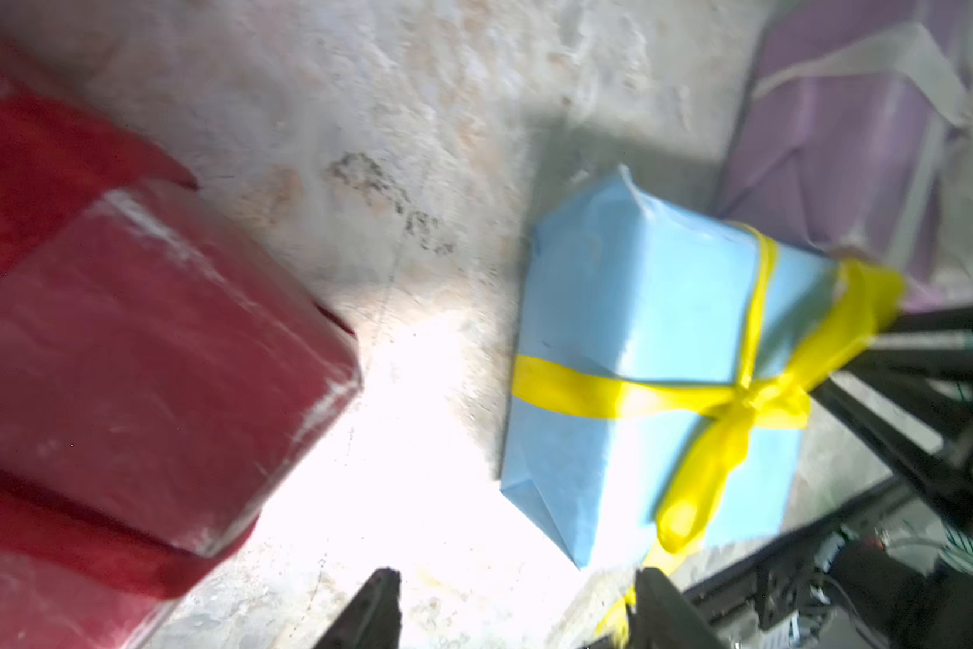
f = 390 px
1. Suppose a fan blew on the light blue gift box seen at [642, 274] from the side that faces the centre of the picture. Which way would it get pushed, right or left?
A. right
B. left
A
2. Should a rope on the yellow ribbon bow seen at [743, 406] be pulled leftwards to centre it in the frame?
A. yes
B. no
A
